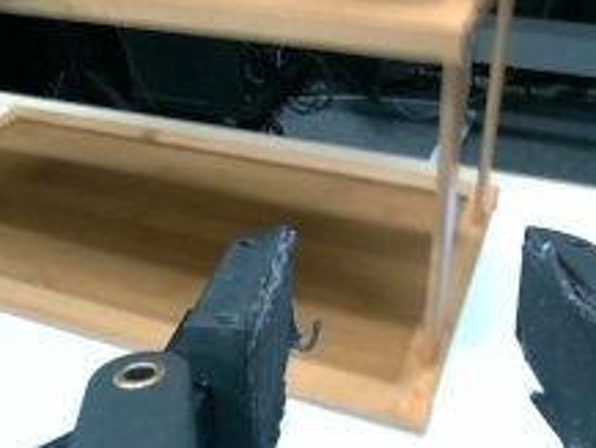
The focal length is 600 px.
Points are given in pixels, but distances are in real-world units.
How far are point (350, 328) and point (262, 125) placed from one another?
5.711 ft

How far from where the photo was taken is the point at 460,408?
0.286 metres

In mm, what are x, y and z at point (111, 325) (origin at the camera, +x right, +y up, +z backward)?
(-101, -56, -337)

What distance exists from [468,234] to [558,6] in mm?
1902

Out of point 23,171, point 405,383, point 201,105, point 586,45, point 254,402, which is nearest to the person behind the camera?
point 254,402

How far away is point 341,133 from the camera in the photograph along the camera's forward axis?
6.506 ft

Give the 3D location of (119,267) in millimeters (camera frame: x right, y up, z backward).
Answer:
(-111, -28, -387)

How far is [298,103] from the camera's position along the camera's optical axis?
2203 millimetres

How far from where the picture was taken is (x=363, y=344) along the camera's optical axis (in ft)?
1.037

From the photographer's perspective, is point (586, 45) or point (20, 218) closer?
point (20, 218)

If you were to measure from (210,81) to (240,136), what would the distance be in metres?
1.436

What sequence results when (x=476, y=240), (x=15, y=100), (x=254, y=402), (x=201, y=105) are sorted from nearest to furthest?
1. (x=254, y=402)
2. (x=476, y=240)
3. (x=15, y=100)
4. (x=201, y=105)

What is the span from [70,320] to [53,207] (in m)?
0.136

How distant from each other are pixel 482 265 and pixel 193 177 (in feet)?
0.759

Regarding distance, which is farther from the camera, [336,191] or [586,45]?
[586,45]

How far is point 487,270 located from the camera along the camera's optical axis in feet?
1.216

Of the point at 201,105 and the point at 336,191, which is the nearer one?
the point at 336,191

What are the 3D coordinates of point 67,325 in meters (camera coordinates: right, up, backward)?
(-0.127, -0.057, -0.345)

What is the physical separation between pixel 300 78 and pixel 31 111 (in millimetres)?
1708

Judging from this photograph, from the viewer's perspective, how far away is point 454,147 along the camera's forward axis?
226mm

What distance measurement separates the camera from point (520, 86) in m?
2.114

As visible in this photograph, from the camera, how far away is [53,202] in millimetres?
459

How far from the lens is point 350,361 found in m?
0.307
